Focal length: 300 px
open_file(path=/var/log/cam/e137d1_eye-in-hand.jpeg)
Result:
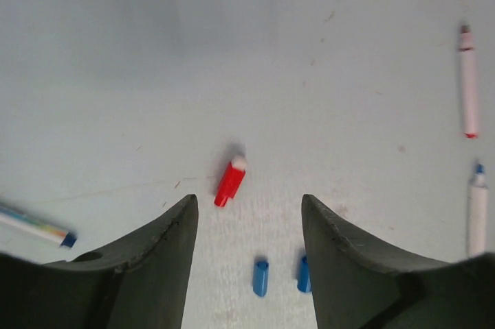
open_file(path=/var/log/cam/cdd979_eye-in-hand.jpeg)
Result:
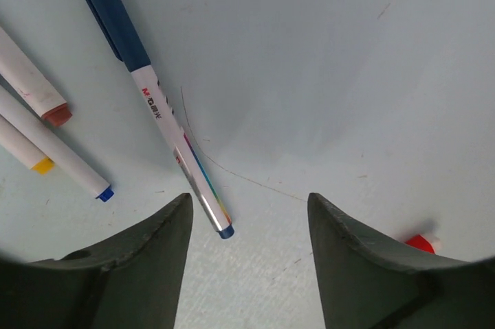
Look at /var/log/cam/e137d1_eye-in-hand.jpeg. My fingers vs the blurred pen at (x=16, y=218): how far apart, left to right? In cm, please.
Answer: left 16
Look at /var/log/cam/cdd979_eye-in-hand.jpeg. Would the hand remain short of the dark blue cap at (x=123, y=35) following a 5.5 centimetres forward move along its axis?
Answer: nope
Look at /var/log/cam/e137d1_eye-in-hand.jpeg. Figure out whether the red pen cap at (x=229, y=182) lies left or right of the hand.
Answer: left
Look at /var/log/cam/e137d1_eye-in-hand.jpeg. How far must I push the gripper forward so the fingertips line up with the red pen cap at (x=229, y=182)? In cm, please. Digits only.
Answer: 4
